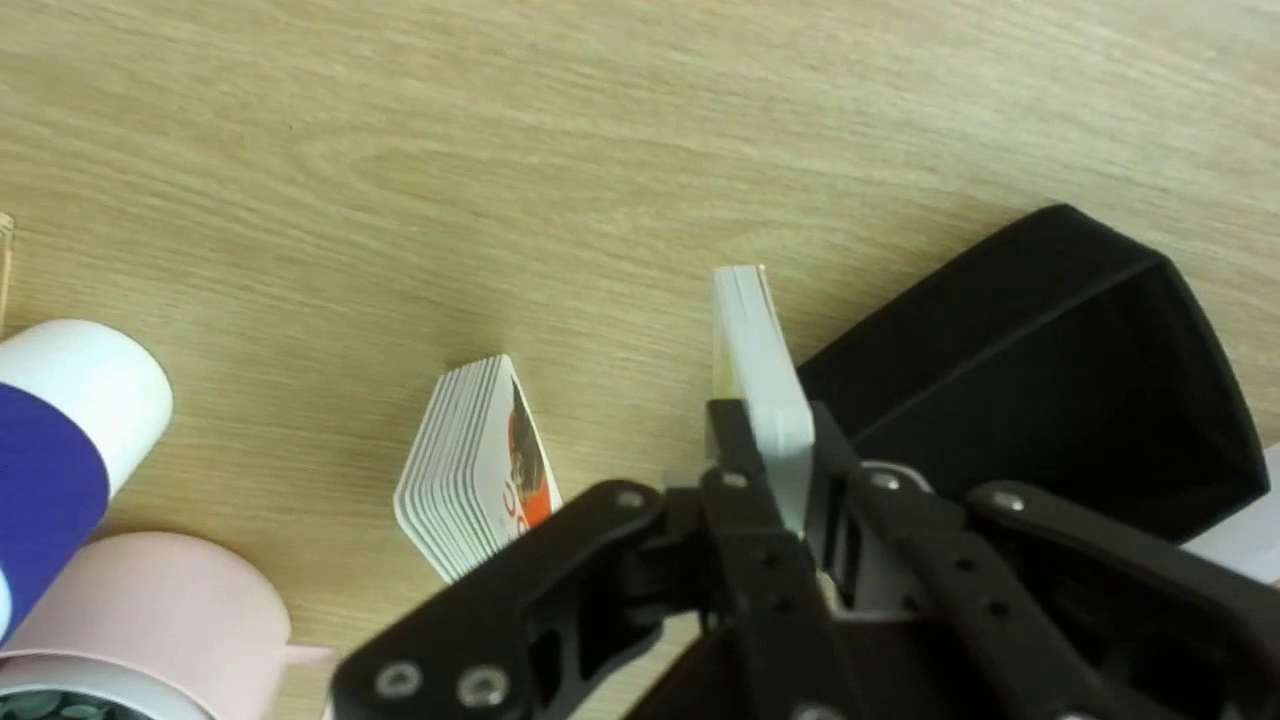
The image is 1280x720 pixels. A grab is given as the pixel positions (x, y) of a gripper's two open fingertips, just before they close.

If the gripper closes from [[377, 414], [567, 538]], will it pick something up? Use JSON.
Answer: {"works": true}

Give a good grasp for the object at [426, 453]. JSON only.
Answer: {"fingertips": [[394, 533], [556, 438]]}

